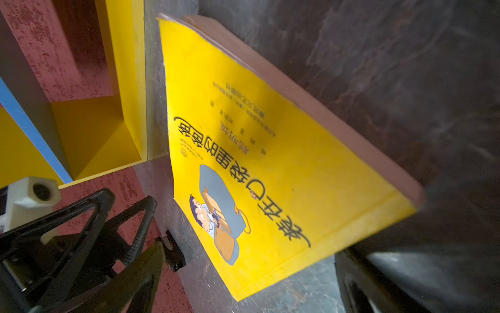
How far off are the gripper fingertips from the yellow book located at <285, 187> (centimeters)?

4.0 centimetres

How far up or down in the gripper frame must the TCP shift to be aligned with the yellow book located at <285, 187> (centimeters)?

up 3.1 centimetres

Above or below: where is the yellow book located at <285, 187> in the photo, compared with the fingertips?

above

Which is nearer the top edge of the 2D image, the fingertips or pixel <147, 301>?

the fingertips

